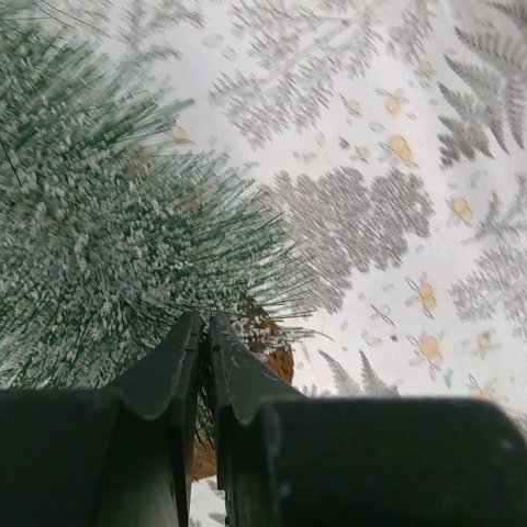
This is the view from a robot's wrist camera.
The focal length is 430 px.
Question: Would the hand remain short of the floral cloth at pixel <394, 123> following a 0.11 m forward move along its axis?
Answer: Yep

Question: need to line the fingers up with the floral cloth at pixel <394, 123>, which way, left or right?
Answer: right

